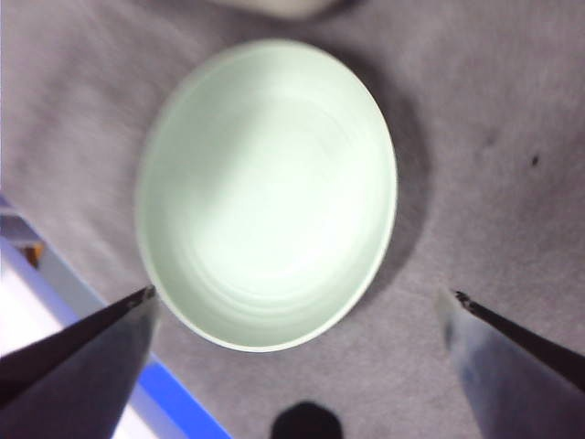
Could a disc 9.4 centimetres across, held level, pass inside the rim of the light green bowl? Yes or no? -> yes
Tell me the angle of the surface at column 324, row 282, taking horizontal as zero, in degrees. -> around 20 degrees
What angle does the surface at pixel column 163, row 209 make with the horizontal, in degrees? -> around 39 degrees
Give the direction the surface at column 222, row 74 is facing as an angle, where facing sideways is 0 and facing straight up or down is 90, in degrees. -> around 54 degrees
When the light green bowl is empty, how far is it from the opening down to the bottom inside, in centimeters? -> around 2.2 centimetres
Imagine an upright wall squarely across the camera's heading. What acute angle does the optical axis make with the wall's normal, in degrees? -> around 60 degrees
